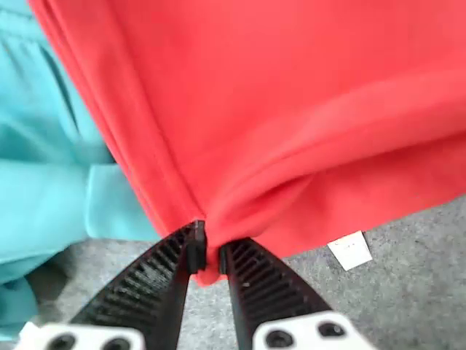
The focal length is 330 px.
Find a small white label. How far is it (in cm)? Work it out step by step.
Pixel: (349, 250)
Edge pixels: (336, 258), (368, 243)
Size in pixels = sqrt((368 - 336)**2 + (258 - 243)**2) = 35 px
True size ~ 1.7 cm
Distance = focal length * true size / size in pixels = 330 * 1.7 / 35 = 16.0 cm
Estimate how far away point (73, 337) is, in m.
0.07
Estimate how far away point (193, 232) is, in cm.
11.7
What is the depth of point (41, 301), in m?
0.16
